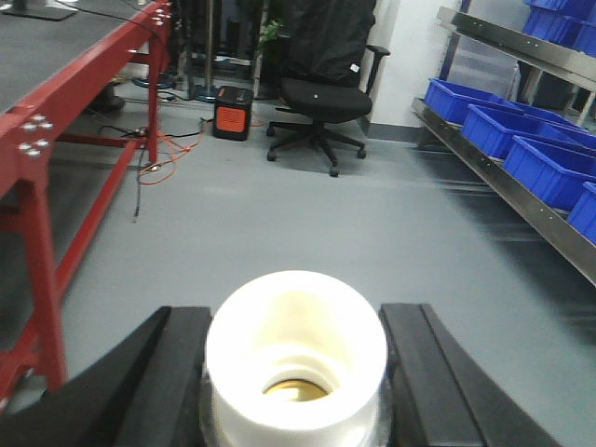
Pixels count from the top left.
Estimate the camera's range to the white valve located at (295, 345).
(A) 11.0 cm
(B) 6.8 cm
A
How far is it from the white valve located at (295, 345) over to the spot at (20, 167)?
(A) 79.9 cm
(B) 173.7 cm
A
So how far away from us is the spot at (224, 421) in this picture?
(A) 2.8 cm
(B) 4.9 cm
(C) 8.6 cm
C
Is the spot at (260, 403) less than 16 cm out from the lens?
(A) Yes
(B) No
A
Is the spot at (20, 167) nearer than 30 cm to the camera or not?
(A) Yes
(B) No
B
Could you work out the distance between the spot at (37, 327) and the spot at (224, 421)?
(A) 118.8 cm
(B) 82.5 cm
(C) 171.1 cm
A
Depth to the spot at (399, 191), please.
(A) 88.6 cm
(B) 433.9 cm
(C) 150.5 cm
(D) 255.5 cm
D
